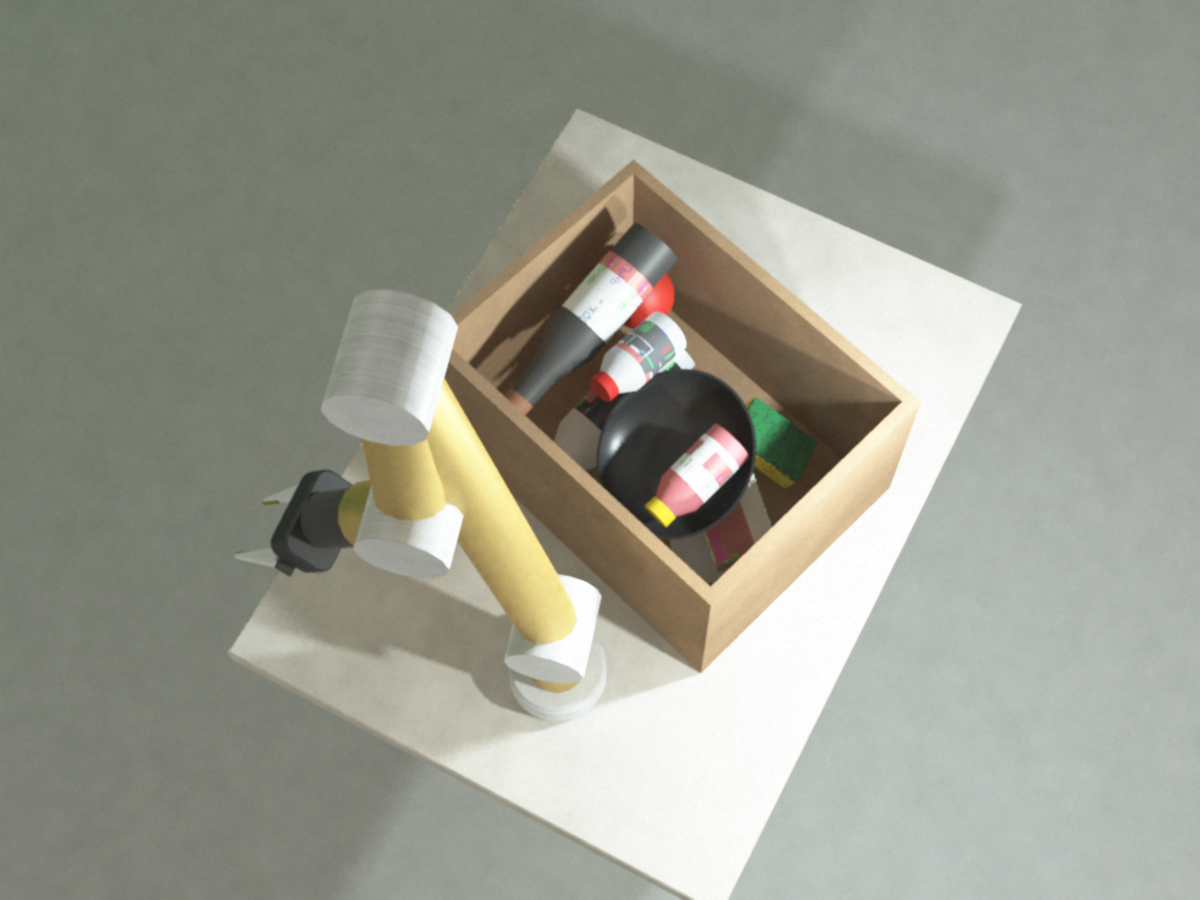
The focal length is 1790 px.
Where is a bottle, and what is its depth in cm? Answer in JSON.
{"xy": [594, 312], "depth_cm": 182.5}
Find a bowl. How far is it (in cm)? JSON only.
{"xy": [664, 437], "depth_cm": 187.2}
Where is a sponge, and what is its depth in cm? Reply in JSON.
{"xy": [779, 444], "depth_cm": 192.3}
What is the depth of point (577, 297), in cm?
183.5
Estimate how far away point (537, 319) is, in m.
1.947
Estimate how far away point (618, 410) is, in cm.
186.4
